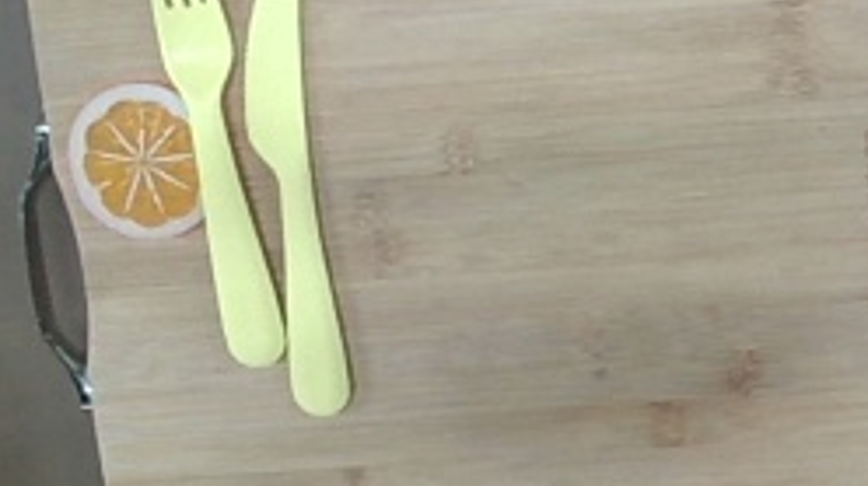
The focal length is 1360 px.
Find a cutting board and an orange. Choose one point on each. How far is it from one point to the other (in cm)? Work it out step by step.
Cutting board: pixel (631, 145), depth ≈ 49.5 cm
Orange: pixel (134, 162), depth ≈ 49.1 cm
Offset across the image ≈ 18.0 cm
Depth offset = 49.5 - 49.1 = 0.4 cm
Distance = sqrt(offset across the image^2 + depth offset^2) = sqrt(18.0^2 + 0.4^2) = 18.0 cm
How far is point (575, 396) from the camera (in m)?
0.51
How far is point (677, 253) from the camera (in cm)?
50.3
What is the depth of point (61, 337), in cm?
52.1
